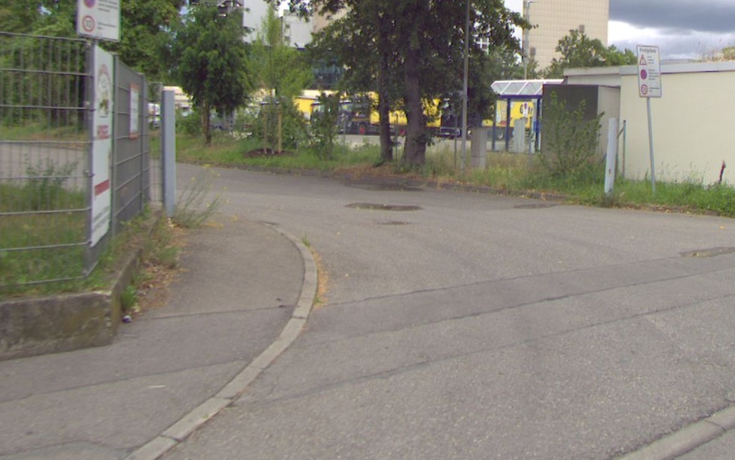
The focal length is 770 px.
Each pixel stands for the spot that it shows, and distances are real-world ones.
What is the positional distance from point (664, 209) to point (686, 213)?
2.49 ft

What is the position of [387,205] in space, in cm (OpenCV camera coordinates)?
(36, -42, 1320)

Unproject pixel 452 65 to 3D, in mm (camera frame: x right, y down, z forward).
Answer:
(2243, -4143, 19716)

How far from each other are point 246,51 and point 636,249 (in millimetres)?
21523

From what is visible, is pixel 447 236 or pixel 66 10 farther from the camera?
pixel 66 10

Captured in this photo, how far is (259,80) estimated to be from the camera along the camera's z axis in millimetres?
25279

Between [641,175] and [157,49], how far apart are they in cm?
1834

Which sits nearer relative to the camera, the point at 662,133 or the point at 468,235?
the point at 468,235

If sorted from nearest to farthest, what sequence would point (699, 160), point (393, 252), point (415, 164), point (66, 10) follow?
point (393, 252), point (699, 160), point (415, 164), point (66, 10)

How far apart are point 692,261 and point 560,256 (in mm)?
1511

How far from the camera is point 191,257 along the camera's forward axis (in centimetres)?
717

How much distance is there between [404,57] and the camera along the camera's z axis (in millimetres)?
19059

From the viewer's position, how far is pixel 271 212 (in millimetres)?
11712

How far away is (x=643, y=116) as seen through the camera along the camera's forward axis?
17.4m

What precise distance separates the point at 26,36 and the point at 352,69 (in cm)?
1871

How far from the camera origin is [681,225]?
11693mm

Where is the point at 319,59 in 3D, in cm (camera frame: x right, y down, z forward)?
(-148, -502, 2324)

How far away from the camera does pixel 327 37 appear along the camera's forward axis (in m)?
20.7

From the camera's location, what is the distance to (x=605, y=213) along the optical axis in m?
12.9

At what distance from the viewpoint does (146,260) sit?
662 centimetres

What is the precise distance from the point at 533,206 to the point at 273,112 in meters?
13.6

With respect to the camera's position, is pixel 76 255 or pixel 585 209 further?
pixel 585 209

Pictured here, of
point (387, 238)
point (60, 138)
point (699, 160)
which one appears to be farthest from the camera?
point (699, 160)
